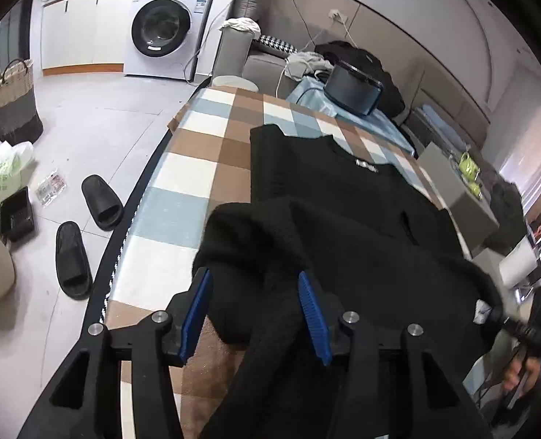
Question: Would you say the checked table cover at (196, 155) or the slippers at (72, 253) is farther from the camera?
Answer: slippers

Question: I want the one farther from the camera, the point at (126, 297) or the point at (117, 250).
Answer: point at (117, 250)

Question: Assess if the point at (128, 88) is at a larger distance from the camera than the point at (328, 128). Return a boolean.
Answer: true

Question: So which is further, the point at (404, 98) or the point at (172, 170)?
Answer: point at (404, 98)

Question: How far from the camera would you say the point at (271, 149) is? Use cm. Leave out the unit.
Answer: 34.0

